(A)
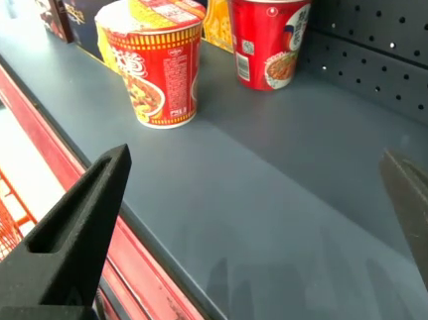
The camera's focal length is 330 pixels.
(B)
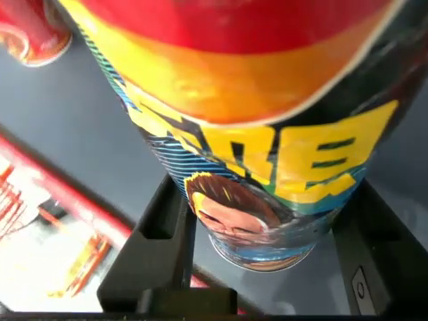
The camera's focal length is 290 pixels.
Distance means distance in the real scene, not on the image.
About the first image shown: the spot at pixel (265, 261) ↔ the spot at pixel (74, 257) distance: 17.7 centimeters.
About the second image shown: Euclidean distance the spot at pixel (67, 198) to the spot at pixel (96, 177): 3.1 centimeters.
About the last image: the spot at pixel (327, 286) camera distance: 19.7 centimeters.
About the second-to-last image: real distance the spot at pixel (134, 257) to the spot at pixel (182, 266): 4.7 centimeters.
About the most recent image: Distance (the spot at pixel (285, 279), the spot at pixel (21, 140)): 29.3 centimeters.
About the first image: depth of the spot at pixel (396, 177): 10.7 centimeters.
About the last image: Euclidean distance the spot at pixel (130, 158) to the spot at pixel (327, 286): 19.9 centimeters.
